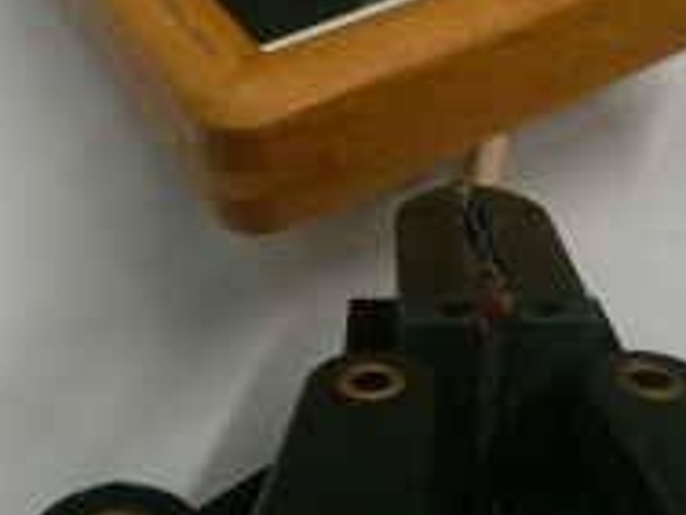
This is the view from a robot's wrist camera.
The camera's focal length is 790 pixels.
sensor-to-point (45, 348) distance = 14 cm
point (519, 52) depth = 12 cm
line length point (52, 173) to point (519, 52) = 10 cm
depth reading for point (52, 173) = 16 cm
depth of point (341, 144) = 11 cm
